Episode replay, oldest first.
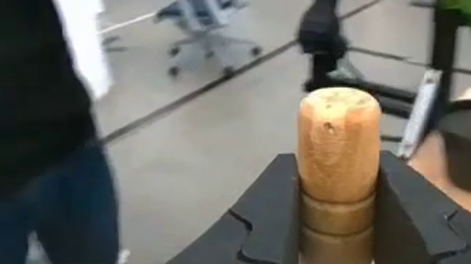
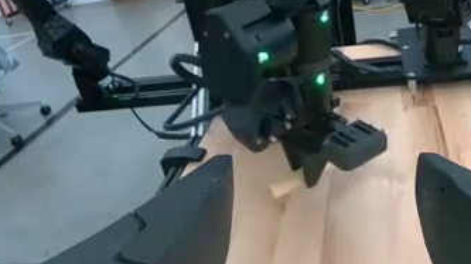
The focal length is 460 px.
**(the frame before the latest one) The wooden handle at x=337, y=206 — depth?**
0.09 metres

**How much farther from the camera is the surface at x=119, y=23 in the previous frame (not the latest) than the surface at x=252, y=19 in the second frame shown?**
3.91 metres

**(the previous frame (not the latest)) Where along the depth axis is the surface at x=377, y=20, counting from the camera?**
3.74 metres

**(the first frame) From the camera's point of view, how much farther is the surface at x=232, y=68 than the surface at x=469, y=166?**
2.55 metres

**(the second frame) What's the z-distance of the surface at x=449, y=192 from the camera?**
0.09 metres

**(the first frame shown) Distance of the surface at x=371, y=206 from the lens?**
0.09 metres

